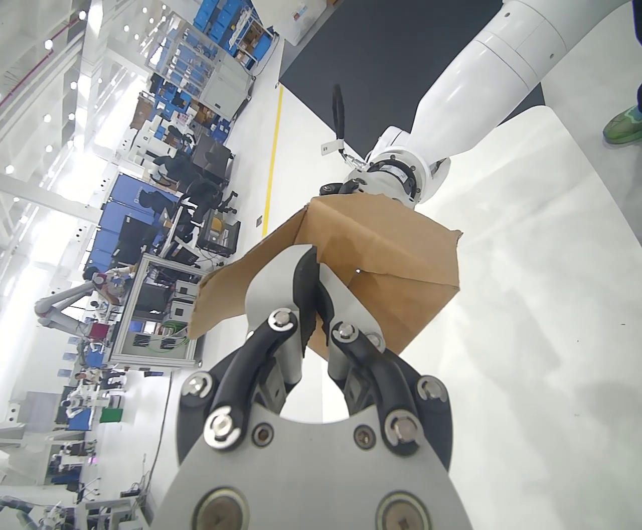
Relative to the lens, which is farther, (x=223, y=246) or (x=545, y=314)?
(x=223, y=246)

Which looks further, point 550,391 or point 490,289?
point 490,289

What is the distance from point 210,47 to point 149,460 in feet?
25.28

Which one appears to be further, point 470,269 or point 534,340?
point 470,269

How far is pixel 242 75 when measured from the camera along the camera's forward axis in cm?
507.6

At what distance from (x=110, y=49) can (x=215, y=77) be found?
3459mm

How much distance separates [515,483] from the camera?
0.966ft

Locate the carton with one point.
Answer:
[397, 251]

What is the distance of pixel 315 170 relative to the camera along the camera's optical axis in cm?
219.8

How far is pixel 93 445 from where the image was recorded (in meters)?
6.39

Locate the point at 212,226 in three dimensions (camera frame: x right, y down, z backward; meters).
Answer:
(-1.254, -0.519, -2.983)

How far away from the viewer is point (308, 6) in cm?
74.6

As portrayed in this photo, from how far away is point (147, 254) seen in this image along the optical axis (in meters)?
2.75

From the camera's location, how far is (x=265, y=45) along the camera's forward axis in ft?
17.13

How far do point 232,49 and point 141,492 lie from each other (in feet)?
28.61

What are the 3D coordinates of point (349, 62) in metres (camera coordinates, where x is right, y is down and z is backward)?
(0.128, -0.721, -0.808)

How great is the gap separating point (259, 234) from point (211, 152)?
245.7 cm

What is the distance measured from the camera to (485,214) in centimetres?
42.6
